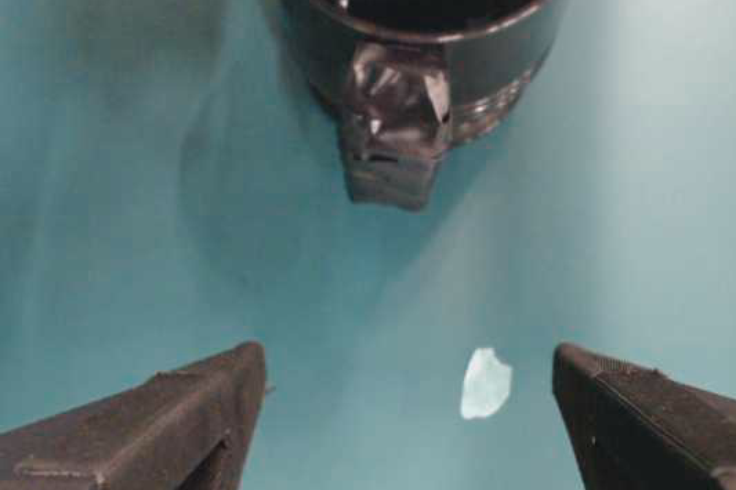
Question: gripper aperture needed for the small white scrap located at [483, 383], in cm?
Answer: 1.3 centimetres

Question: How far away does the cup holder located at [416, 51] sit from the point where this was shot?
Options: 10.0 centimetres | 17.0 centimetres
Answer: 17.0 centimetres

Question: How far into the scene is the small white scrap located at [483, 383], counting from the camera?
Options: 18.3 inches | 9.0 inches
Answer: 9.0 inches

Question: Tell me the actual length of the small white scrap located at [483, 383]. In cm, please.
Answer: 1.9 centimetres

